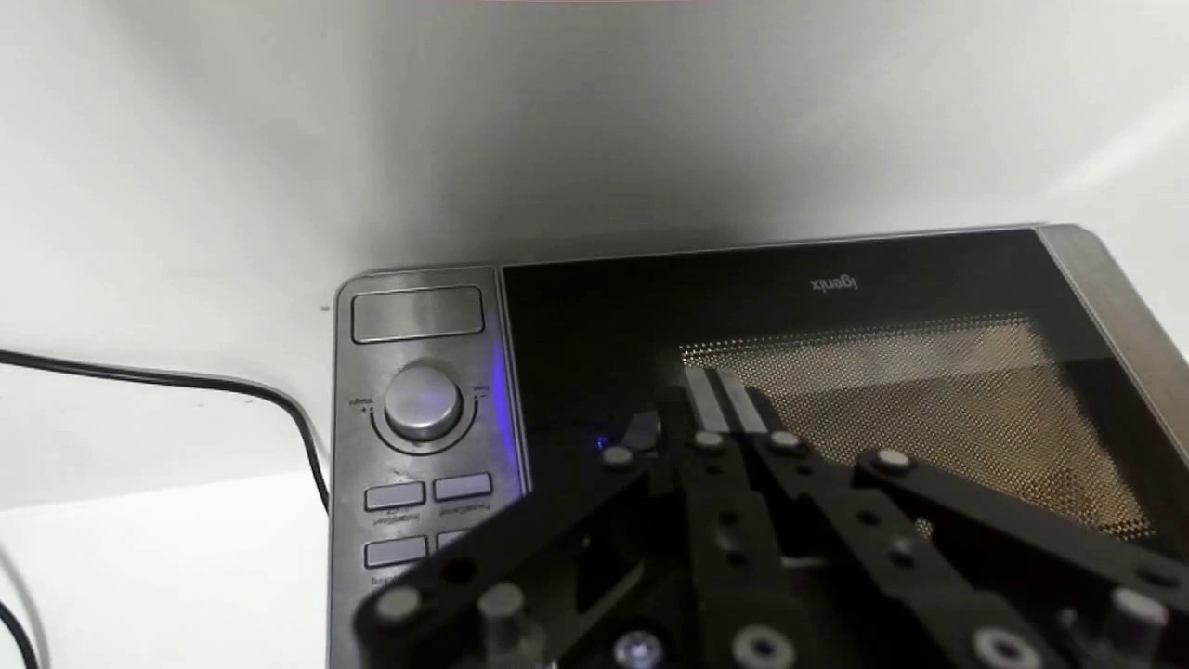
Measured from the camera, the round silver knob at (424, 401) is 10.6 inches away.
In the real scene, the small pale rectangular buttons at (394, 496) and the round silver knob at (424, 401) are separated by 1.6 inches, point to point.
The breadth of the round silver knob at (424, 401) is about 1.3 inches.
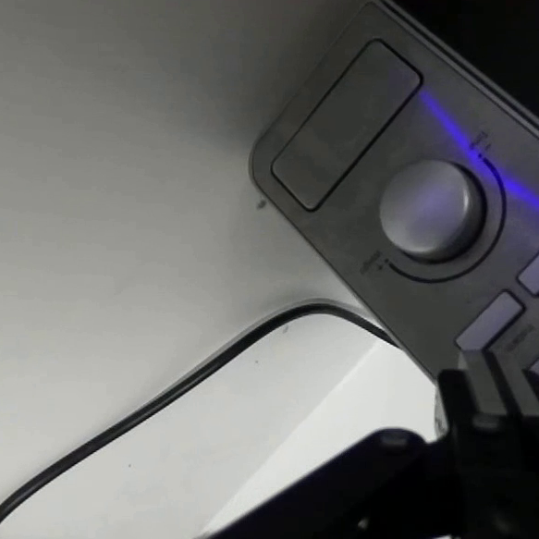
Measured from the camera, the round knob at (430, 211) is 7.7 inches away.
In the real scene, the panel at (418, 302) and the round knob at (430, 211) are separated by 1.2 inches, point to point.
The breadth of the round knob at (430, 211) is about 1.3 inches.
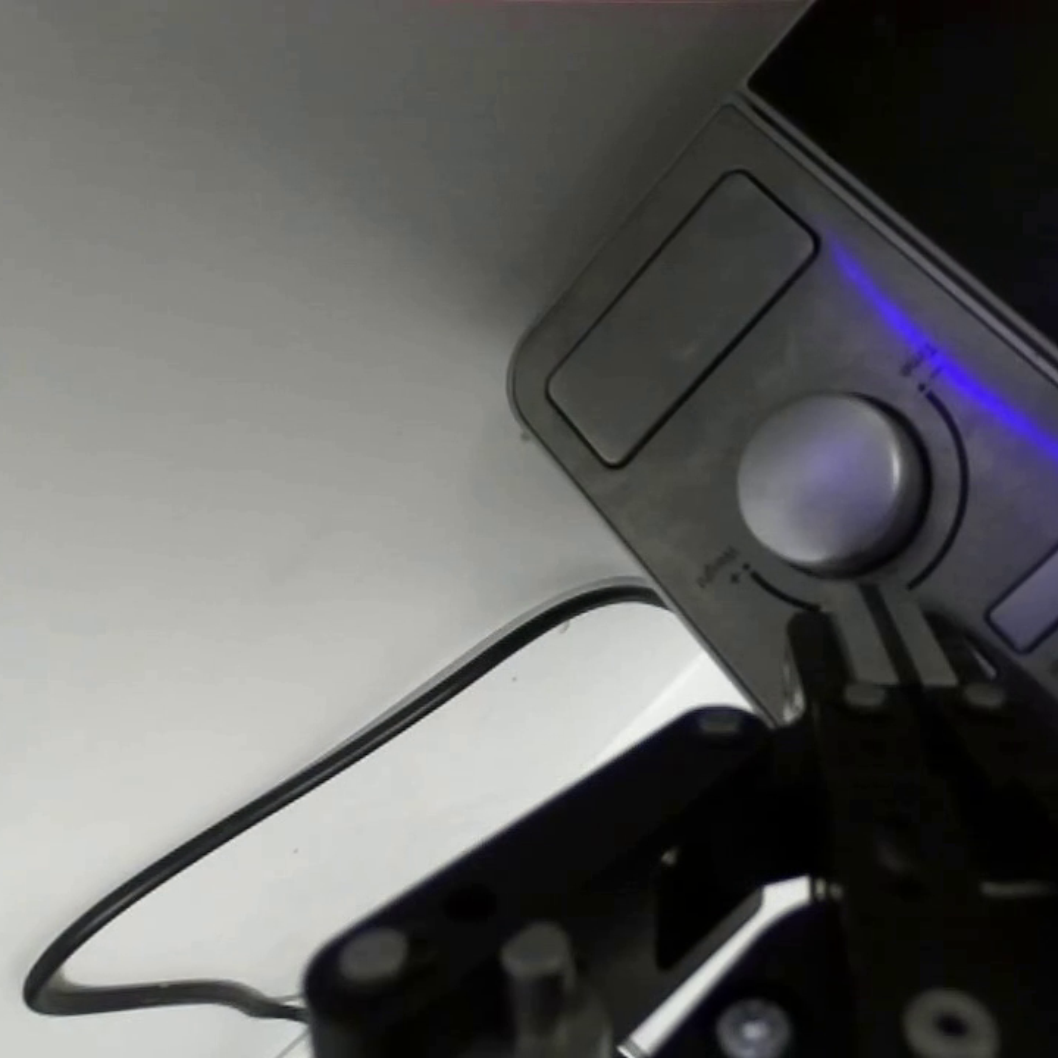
Measured from the camera, the knob at (830, 481) is 6.7 inches away.
In the real scene, the knob at (830, 481) and the control panel at (788, 338) are separated by 1.2 inches, point to point.
